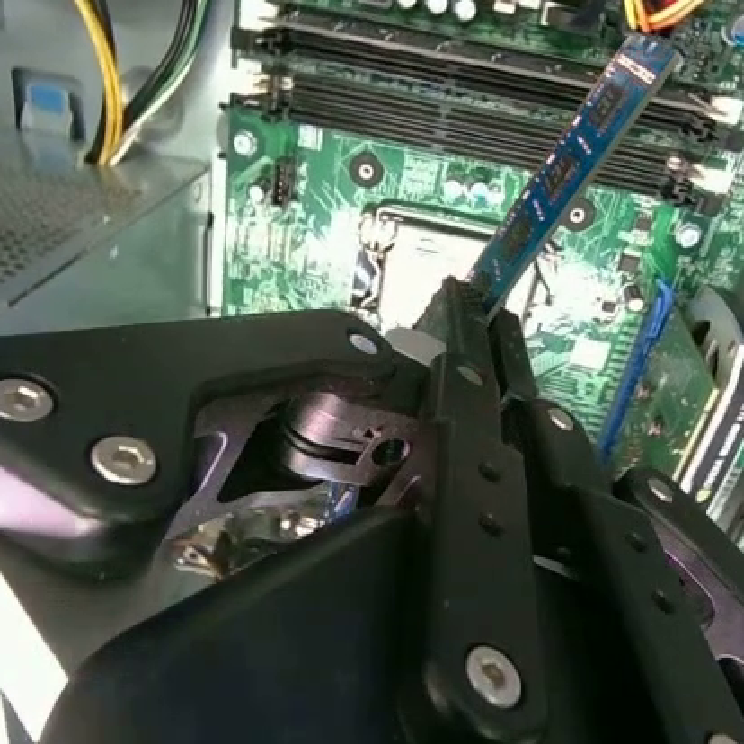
sensor-to-ram at pixel (572,166) distance (m) ... 0.153
est. length of the ram at pixel (572,166) (m) ... 0.064
